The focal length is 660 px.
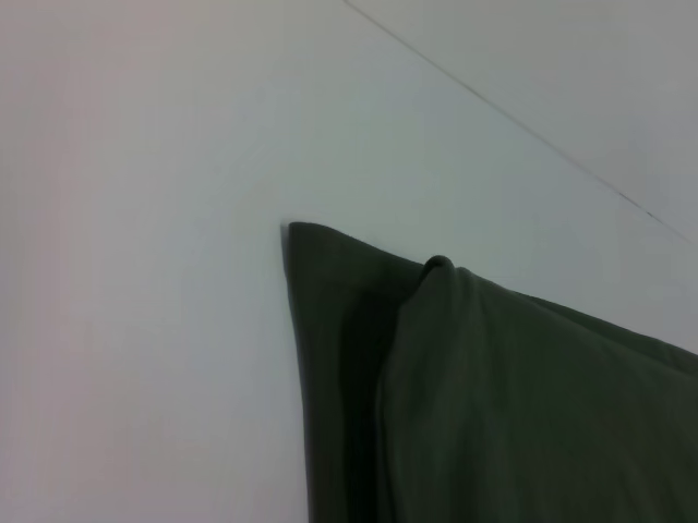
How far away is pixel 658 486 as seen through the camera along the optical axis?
0.296 meters

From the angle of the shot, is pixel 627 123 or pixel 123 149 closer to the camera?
pixel 123 149

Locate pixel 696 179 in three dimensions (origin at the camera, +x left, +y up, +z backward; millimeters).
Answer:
(-281, 68, -532)

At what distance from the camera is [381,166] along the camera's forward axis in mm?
283

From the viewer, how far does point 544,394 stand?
0.273 meters

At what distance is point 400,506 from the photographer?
0.205m

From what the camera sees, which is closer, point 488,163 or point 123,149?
point 123,149

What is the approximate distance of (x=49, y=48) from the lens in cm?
20.4

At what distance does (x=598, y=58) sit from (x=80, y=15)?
0.415m

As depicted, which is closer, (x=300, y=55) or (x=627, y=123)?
(x=300, y=55)

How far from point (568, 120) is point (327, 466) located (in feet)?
1.020

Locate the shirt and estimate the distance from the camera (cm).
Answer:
[524,415], 26.0 cm

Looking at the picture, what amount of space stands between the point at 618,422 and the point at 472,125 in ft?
0.527

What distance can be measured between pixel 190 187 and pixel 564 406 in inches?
6.94

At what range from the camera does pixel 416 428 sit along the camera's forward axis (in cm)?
21.9

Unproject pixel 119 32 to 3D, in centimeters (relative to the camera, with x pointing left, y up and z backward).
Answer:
(7.4, 7.8, -22.4)

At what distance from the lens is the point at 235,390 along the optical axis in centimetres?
19.3

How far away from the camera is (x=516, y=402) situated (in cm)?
26.0
